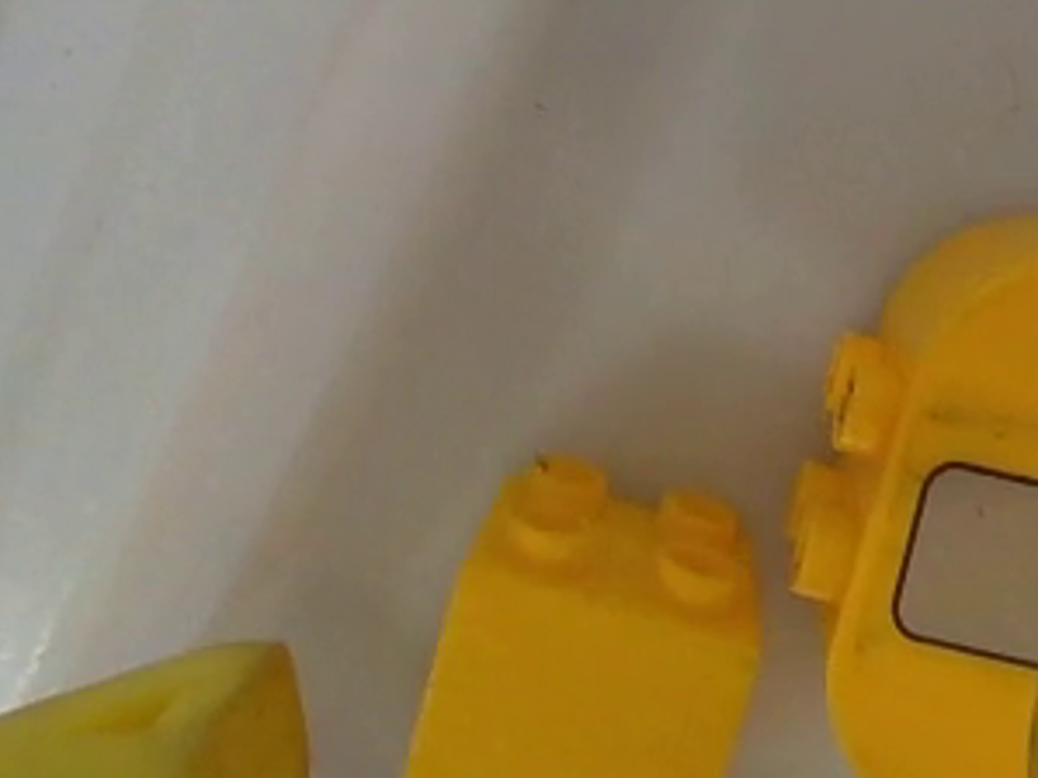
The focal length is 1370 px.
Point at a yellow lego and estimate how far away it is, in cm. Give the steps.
Location: (602, 630)
Endpoints: (436, 667), (729, 751)
Size in the image = √((729 - 436)² + (751 - 667)²) = 305 px
Physical size ≈ 3.1 cm
Distance = focal length × physical size / size in the image = 1370 × 3.1 / 305 = 13.9 cm
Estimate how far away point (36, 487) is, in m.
0.092
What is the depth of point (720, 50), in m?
0.162
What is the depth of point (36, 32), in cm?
9.0
